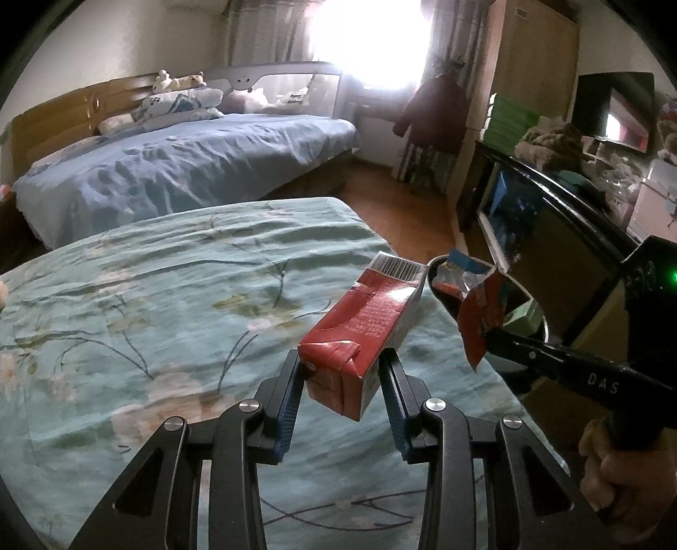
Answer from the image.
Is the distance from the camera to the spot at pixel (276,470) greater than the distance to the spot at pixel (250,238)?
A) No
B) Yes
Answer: A
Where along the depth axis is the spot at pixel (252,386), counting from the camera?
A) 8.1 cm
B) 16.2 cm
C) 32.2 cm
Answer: B
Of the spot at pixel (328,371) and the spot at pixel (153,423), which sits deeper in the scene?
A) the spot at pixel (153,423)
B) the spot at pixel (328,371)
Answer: A
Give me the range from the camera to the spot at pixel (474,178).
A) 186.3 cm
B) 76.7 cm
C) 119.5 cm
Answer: C
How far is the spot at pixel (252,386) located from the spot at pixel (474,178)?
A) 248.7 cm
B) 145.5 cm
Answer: B
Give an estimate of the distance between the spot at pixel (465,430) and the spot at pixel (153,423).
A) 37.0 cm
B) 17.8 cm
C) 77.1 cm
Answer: B
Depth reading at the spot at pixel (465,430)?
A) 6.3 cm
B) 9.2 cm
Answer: A
